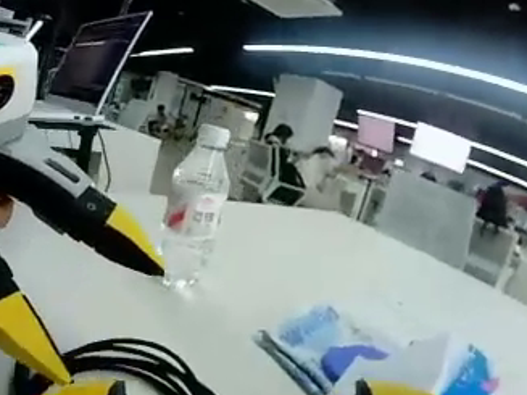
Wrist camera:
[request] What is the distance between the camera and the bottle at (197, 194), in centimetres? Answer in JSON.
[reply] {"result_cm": 33.3}
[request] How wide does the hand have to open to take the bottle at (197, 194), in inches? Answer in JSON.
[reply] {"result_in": 2.1}
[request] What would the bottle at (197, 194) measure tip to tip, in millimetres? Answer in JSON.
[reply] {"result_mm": 173}
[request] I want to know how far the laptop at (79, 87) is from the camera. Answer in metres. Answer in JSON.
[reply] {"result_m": 0.662}
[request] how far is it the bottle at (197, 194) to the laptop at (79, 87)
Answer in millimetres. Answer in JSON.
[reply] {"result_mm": 536}
